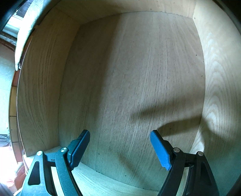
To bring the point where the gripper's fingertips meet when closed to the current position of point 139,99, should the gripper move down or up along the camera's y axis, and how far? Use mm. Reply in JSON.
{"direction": "up", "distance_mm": 43}

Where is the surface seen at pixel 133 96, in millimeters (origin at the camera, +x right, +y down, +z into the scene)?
(22, -10, 135)

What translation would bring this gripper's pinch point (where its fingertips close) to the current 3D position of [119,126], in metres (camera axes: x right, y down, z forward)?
(0.000, -0.001, 0.015)

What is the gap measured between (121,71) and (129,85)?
0.03 metres

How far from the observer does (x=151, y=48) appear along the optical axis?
0.12m

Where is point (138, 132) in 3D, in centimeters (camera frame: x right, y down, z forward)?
(3.0, 4.3, 13.2)

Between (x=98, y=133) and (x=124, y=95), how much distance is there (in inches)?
3.29

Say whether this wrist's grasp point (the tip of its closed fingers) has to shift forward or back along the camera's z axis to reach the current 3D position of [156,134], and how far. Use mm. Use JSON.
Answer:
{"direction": "back", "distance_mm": 29}

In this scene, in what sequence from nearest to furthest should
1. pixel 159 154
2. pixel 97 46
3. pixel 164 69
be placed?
pixel 159 154
pixel 164 69
pixel 97 46

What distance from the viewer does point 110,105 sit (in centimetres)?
15.1

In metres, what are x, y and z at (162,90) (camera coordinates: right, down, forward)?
(0.061, -0.019, 0.119)

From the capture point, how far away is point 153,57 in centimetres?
12.2

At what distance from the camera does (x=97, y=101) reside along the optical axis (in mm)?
161

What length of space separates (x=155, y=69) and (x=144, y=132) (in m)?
0.09

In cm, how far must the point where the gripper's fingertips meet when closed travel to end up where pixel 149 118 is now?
4.5

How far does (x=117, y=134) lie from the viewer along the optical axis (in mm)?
146

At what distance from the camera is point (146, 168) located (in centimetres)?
12.5

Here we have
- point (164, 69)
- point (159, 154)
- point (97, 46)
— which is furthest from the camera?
point (97, 46)

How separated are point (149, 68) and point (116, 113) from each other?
0.09 metres

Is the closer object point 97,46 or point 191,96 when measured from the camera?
point 191,96

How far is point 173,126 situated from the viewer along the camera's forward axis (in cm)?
11.2

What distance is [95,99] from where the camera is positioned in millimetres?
162

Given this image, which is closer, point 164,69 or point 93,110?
point 164,69

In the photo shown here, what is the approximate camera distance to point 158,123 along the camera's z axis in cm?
12.1

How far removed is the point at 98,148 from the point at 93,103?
0.09 metres

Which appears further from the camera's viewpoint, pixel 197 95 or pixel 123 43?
pixel 123 43
